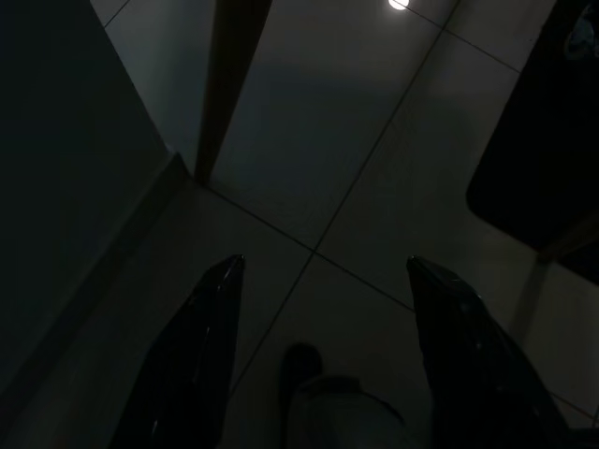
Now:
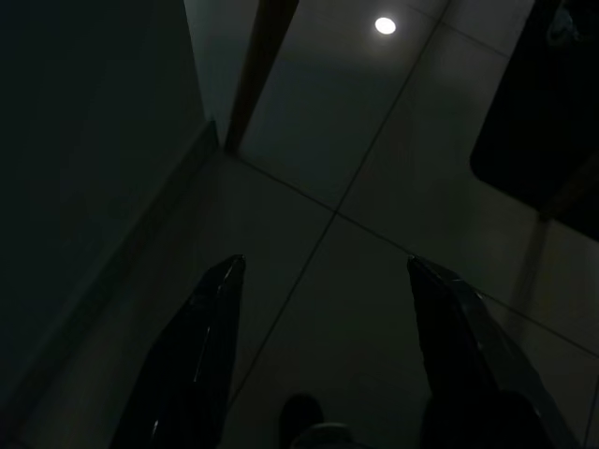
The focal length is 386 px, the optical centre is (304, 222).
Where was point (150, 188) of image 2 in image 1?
[101, 236]
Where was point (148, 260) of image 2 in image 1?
[107, 303]
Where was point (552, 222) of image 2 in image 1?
[553, 264]
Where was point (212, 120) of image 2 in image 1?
[177, 152]
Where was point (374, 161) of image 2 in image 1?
[361, 192]
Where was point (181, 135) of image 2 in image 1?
[136, 176]
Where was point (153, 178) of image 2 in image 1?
[103, 226]
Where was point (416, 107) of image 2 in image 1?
[410, 129]
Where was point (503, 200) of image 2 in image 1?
[500, 238]
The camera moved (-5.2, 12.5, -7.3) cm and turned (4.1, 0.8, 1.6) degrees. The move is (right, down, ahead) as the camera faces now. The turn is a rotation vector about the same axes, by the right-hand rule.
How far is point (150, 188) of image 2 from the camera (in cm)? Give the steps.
Match in image 1: (101, 236)
Lens distortion: small
Corrected for the turn = (101, 236) rotated by (-4.1, -0.8, -1.6) degrees = (94, 270)
Shift in y = 270 - 188 = 82 px
Pixels from centre = 270 - 222 = 48 px
Depth = (focal length * move down - pixels from centre * move ahead) / shift = (386 * 12.5 - 48 * (-7.3)) / 82 = (4825 - (-350.4)) / 82 = 5175.4 / 82 = 63.1 cm
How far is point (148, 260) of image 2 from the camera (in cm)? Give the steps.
Match in image 1: (107, 303)
Lens distortion: small
Corrected for the turn = (107, 303) rotated by (-4.1, -0.8, -1.6) degrees = (99, 339)
Shift in y = 339 - 260 = 79 px
Pixels from centre = 339 - 222 = 117 px
Depth = (focal length * move down - pixels from centre * move ahead) / shift = (386 * 12.5 - 117 * (-7.3)) / 79 = (4825 - (-854.1)) / 79 = 5679.1 / 79 = 71.9 cm
